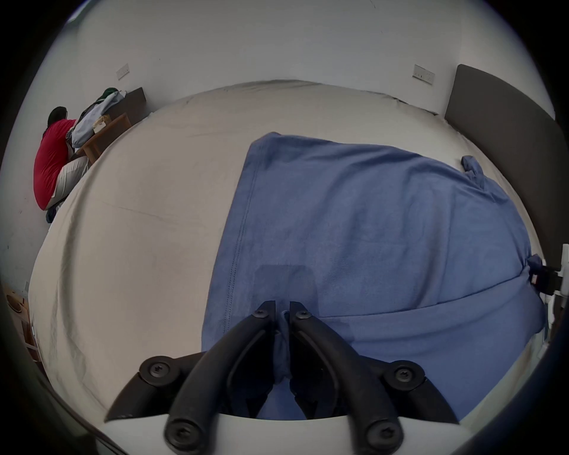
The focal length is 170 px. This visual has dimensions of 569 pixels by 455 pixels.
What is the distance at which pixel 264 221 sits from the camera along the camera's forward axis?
0.154m

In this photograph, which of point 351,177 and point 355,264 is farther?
point 351,177

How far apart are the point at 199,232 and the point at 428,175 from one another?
331 mm

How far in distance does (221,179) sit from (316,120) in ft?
0.830

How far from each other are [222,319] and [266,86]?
0.964 metres

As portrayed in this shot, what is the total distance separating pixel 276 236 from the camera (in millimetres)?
144

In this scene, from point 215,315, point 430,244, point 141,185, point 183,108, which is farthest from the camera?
point 183,108

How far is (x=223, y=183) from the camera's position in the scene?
7.60 inches

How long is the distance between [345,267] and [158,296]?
0.163 meters

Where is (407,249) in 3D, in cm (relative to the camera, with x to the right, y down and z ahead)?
(11.6, 2.0, 13.2)

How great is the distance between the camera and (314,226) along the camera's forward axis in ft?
0.484

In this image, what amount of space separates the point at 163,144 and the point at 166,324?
15.43 inches

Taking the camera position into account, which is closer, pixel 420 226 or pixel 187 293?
pixel 187 293

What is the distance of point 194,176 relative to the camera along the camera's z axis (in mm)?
206

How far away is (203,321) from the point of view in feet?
0.346

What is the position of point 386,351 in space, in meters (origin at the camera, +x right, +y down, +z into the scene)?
(0.076, 0.092, 0.089)

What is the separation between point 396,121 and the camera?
0.370 m

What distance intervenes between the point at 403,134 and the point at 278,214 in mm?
394

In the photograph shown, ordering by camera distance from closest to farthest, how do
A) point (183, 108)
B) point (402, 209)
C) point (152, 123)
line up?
point (402, 209)
point (152, 123)
point (183, 108)

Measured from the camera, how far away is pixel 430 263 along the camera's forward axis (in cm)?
12.2

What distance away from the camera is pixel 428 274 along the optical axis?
0.383ft

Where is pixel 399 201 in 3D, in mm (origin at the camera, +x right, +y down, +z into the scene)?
(132, -31, 165)

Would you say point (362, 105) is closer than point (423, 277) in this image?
No
